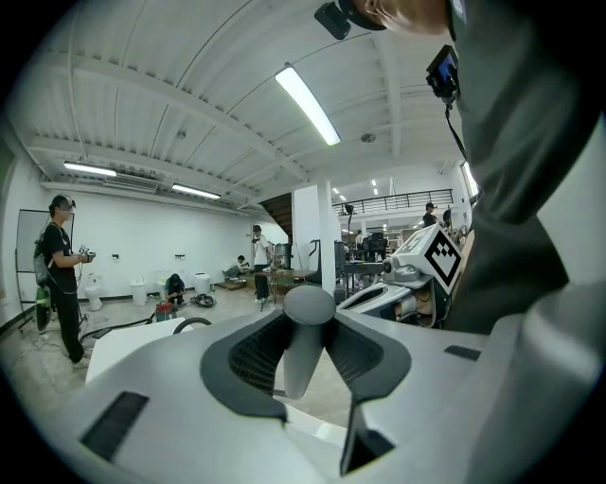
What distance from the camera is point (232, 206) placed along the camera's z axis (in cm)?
478.2

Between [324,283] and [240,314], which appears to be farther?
[324,283]

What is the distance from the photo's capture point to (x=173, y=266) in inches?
127.58

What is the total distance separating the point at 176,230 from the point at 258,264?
9.440 feet

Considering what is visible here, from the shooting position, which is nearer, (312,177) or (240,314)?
(240,314)

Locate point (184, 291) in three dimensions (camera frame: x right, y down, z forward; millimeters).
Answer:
(-2579, 1097, 2480)

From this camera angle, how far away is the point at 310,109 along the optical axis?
47.44 inches

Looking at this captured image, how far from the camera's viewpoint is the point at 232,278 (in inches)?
177.61

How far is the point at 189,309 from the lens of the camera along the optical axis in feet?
7.573

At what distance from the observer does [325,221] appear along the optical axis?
2.993m

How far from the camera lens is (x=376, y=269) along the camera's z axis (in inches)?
83.37

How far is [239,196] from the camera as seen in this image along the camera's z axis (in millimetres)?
4206

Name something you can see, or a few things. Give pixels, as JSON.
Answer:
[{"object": "grey wand", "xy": [306, 339]}]

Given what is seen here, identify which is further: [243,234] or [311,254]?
[243,234]

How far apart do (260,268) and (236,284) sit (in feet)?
6.182

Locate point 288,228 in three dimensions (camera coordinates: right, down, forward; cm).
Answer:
(-55.7, -48.0, 526.6)

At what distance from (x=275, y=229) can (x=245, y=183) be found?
111.00 inches

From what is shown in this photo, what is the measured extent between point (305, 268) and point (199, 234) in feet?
11.502
